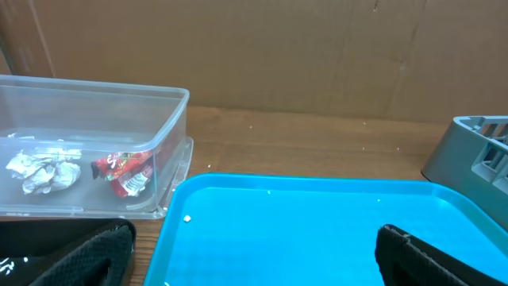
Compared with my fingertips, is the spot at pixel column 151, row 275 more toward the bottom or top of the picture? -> bottom
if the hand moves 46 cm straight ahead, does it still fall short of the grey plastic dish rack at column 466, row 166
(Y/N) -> N
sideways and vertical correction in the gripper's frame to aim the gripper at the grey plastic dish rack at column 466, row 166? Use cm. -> right: 30.4 cm / down: 11.9 cm
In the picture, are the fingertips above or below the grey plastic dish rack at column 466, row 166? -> below
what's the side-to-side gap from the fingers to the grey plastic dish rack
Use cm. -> right: 30.4 cm
